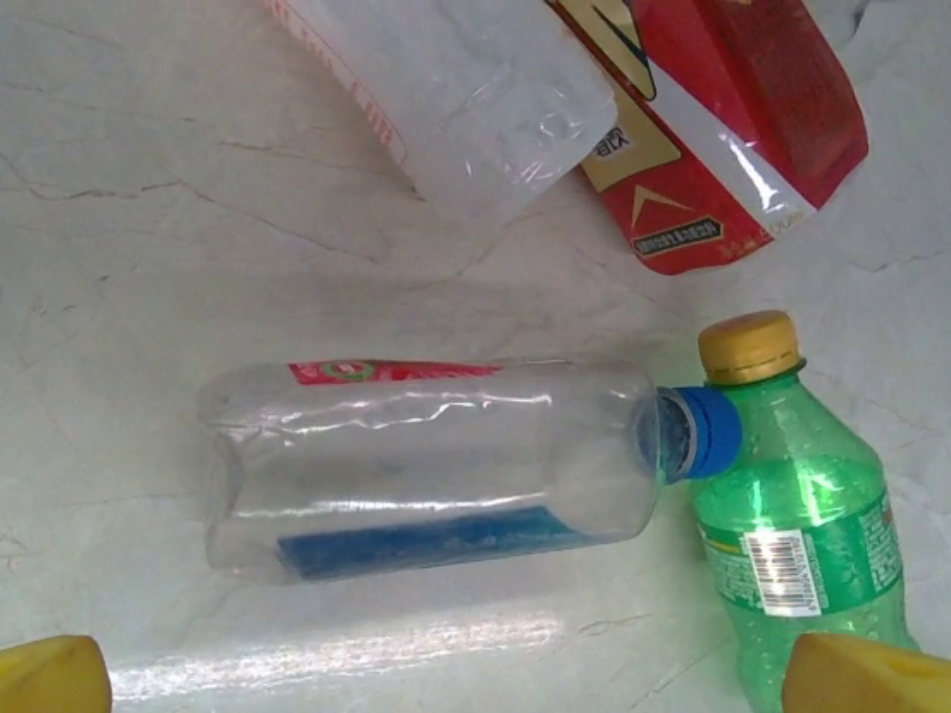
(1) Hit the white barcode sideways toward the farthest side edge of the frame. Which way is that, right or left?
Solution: Left.
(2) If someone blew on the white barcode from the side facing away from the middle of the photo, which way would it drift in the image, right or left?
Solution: Left.
